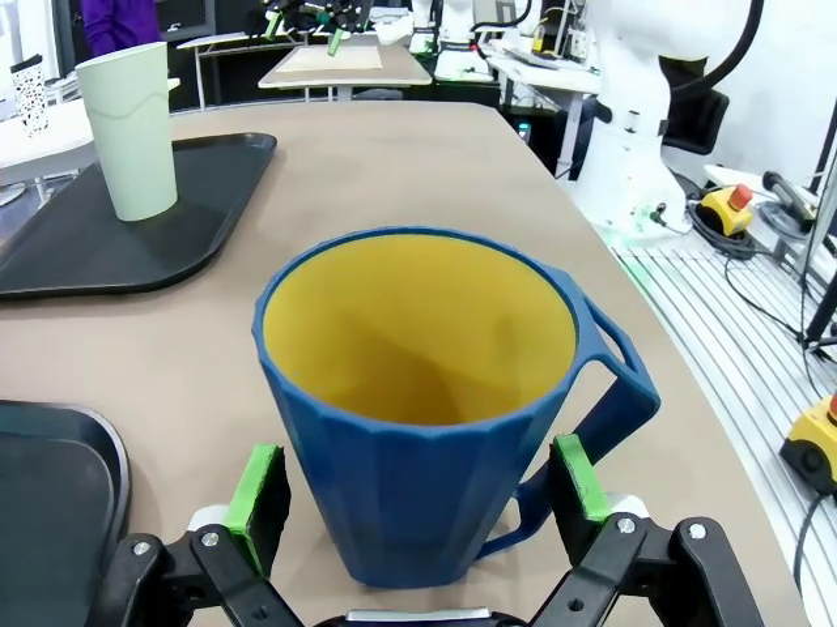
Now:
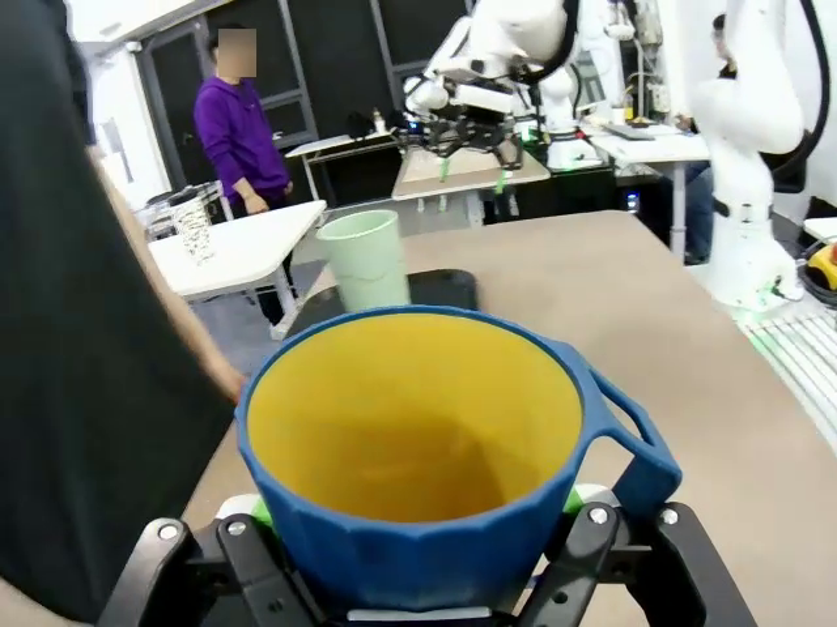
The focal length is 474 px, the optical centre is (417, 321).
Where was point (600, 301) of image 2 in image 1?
[418, 177]
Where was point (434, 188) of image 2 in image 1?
[303, 79]
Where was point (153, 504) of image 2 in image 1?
out of view
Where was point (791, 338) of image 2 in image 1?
[668, 274]
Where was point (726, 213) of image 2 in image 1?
[608, 119]
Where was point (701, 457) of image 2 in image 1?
hidden
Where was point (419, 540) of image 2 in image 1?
on the gripper
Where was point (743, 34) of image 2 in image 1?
out of view
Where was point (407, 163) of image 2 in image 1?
[289, 57]
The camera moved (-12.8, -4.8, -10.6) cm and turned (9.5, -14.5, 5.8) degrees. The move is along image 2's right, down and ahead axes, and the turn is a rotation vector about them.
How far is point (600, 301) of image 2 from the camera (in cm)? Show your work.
Match in image 1: (418, 177)
Lens distortion: too large to triangulate
Depth by eye: about 58.5 cm
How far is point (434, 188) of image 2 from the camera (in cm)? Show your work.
Match in image 1: (303, 79)
Lens distortion: too large to triangulate
Depth by eye: about 167.8 cm
